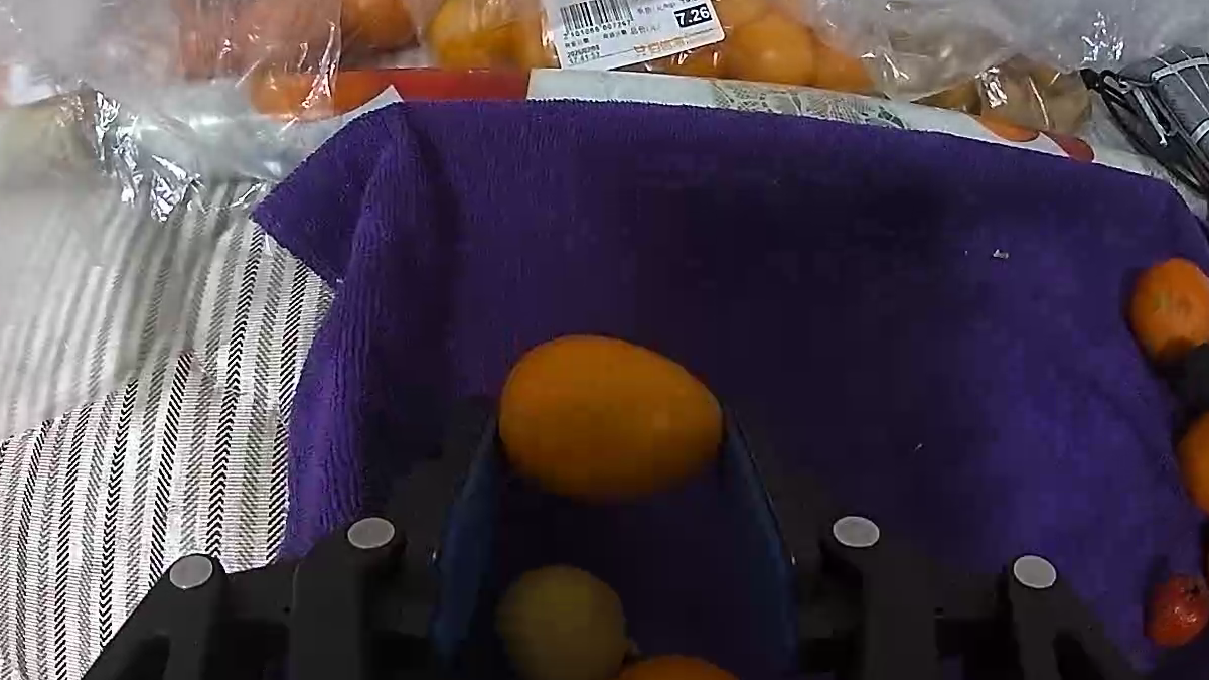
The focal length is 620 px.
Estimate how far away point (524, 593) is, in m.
0.097
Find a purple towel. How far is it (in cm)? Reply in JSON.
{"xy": [823, 264], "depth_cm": 17.3}
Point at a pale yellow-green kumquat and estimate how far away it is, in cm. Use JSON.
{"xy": [562, 629], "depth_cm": 9.2}
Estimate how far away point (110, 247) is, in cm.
14.4
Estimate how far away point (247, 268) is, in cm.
15.1
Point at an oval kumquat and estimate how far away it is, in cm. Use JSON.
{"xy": [609, 415], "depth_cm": 10.2}
